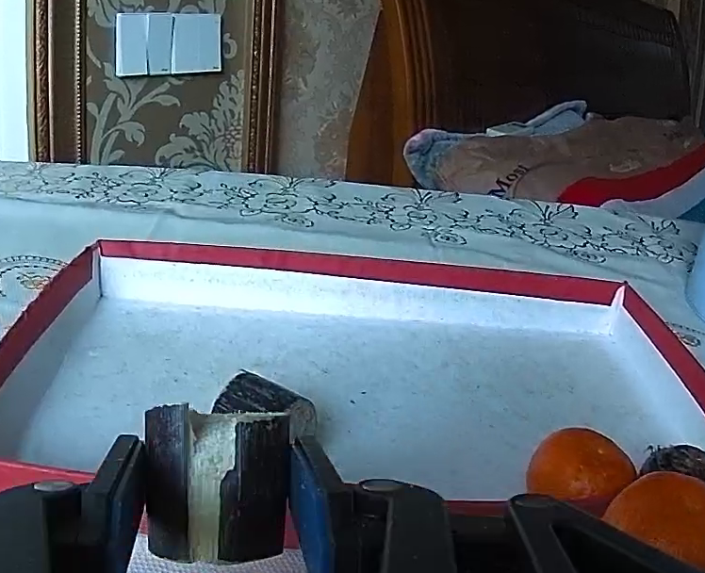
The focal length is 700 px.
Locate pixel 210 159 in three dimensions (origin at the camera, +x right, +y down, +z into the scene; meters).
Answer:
(-0.220, -0.200, 1.082)

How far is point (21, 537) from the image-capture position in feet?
0.26

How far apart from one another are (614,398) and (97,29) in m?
0.81

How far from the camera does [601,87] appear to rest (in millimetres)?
1880

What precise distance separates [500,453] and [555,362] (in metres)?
0.10

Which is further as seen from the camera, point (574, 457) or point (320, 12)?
point (320, 12)

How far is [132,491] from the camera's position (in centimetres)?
12.2

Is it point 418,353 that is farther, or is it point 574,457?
point 418,353

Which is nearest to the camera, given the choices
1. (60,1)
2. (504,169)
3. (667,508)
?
(667,508)

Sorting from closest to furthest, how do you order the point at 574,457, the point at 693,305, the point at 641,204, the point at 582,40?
1. the point at 574,457
2. the point at 693,305
3. the point at 641,204
4. the point at 582,40

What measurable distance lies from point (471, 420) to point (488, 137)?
1.13m

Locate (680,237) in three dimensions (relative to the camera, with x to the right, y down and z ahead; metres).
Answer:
(0.334, -0.048, 0.658)

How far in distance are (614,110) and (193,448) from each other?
6.765 ft

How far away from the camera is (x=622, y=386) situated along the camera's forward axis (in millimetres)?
364

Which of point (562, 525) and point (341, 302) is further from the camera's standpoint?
point (341, 302)

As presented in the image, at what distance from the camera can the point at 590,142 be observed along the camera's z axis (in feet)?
4.71

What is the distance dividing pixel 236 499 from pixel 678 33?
9.441ft

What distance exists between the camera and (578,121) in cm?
162.2

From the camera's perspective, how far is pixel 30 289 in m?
0.39

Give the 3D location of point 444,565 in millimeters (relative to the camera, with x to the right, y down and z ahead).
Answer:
(12, 34, 81)

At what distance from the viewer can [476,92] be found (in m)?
1.40

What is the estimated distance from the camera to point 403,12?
1205mm

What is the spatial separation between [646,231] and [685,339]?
24.8cm
